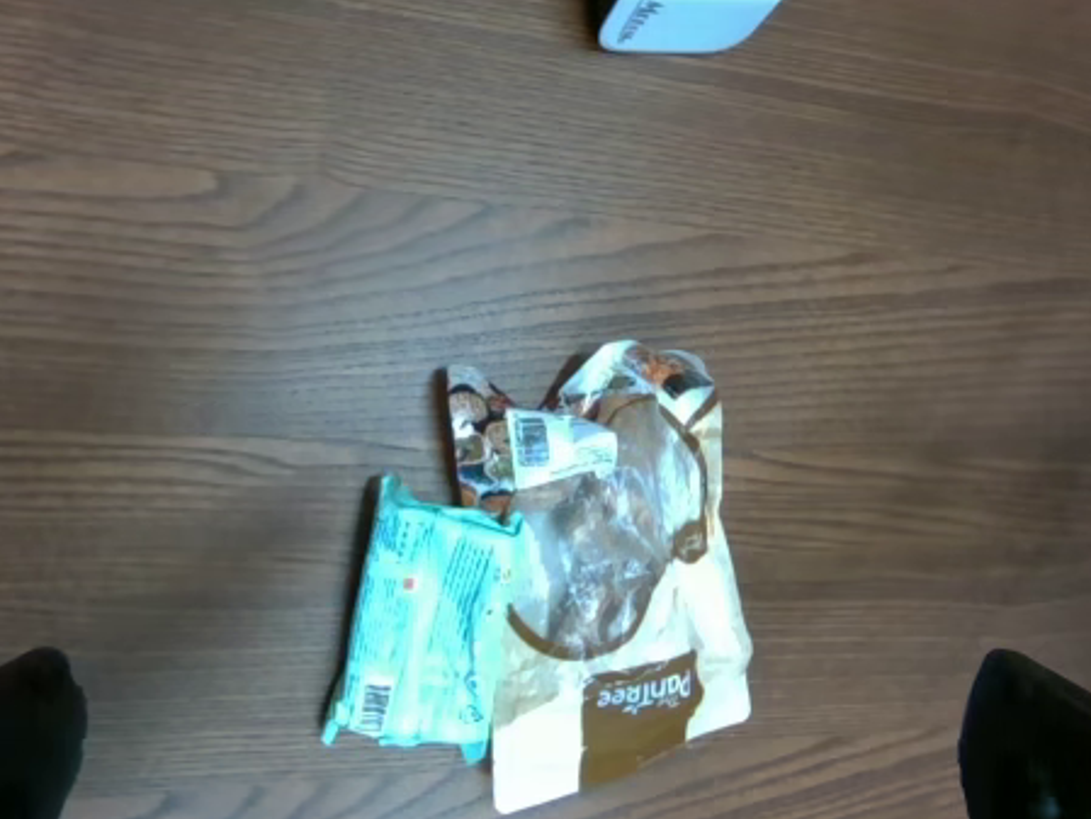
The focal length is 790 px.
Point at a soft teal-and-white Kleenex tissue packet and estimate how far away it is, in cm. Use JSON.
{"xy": [424, 657], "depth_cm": 36.2}
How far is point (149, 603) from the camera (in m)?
0.354
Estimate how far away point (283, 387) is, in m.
0.370
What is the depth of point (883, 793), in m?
0.460
